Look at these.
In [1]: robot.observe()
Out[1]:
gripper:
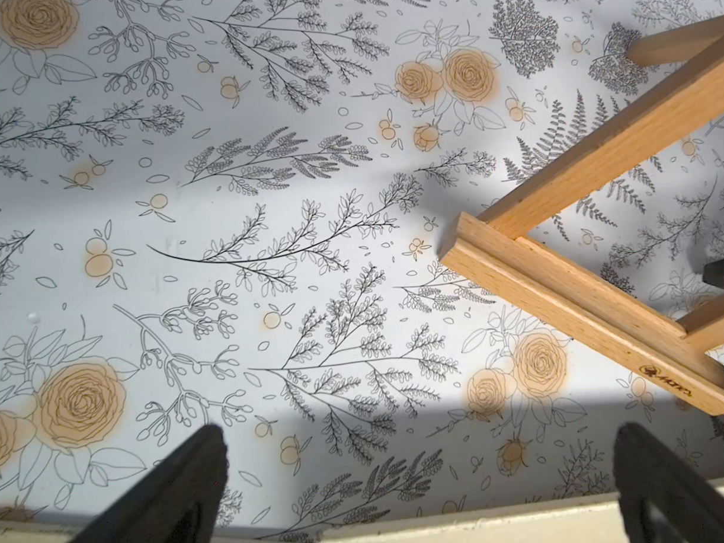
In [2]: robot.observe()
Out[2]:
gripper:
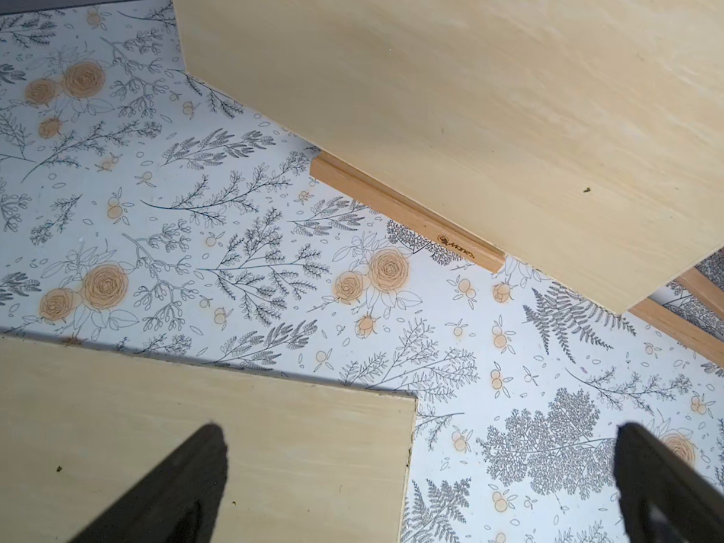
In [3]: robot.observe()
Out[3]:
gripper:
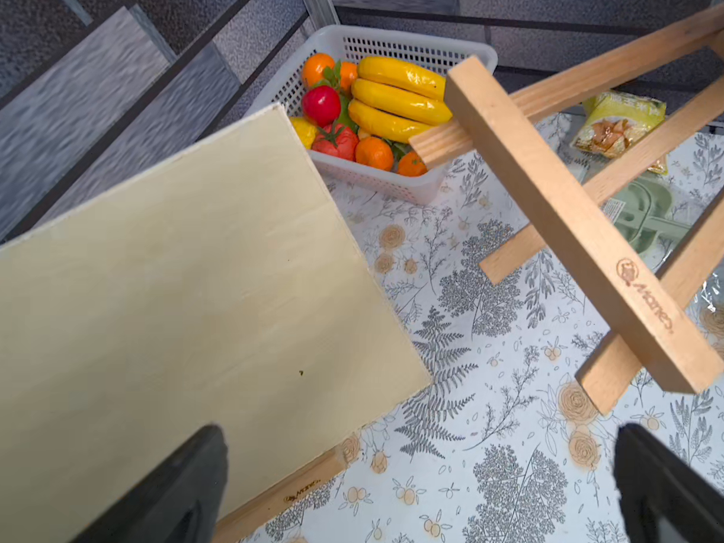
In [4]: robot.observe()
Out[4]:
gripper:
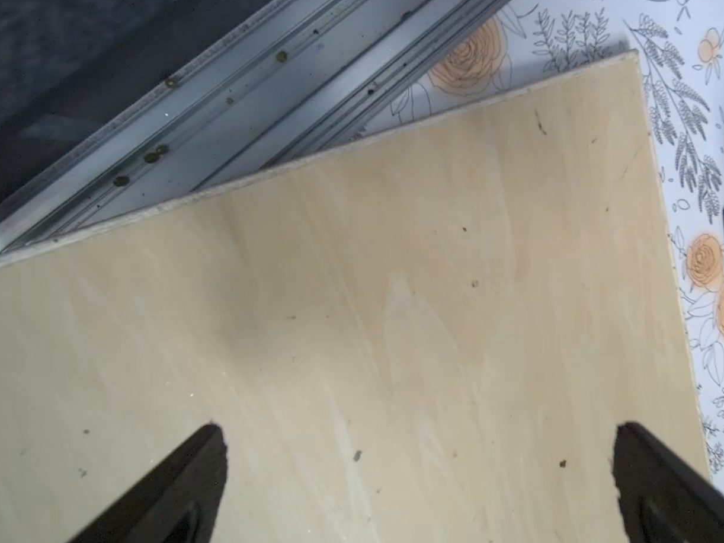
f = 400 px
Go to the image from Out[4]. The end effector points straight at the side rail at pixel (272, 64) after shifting 6.8 cm to the left and 6.2 cm up.
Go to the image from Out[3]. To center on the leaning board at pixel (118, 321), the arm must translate left.
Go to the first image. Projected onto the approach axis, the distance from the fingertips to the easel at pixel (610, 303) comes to 11.8 cm.
